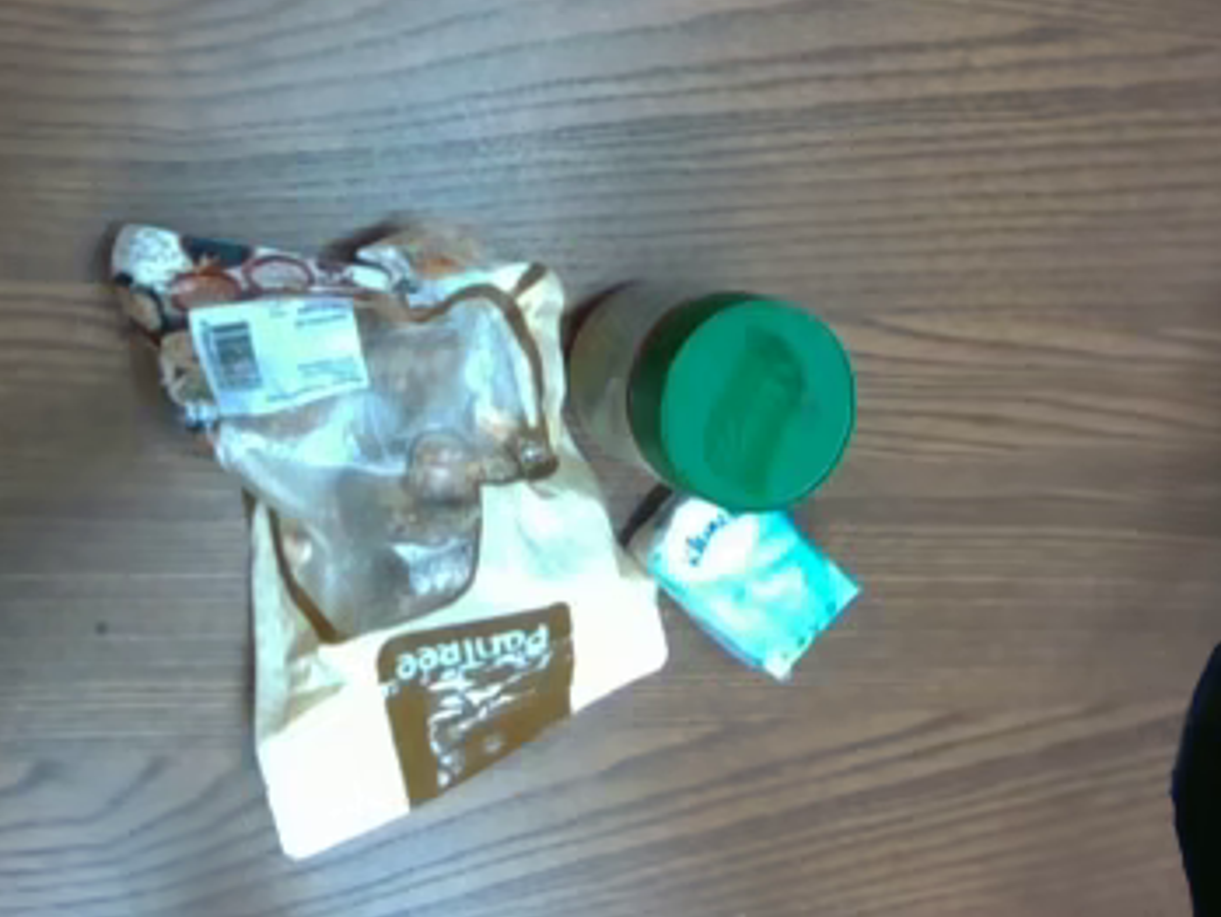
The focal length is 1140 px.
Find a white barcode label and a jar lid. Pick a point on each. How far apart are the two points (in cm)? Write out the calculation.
White barcode label: pixel (274, 344), depth ≈ 34.6 cm
Jar lid: pixel (739, 379), depth ≈ 34.1 cm
Gap across the image ≈ 14.1 cm
Depth gap = 34.6 - 34.1 = 0.5 cm
Straight-line distance = √(gap across the image² + depth gap²) = √(14.1² + 0.5²) = 14.1 cm
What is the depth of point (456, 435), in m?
0.38
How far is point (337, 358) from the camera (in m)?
0.35
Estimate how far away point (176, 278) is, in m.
0.34
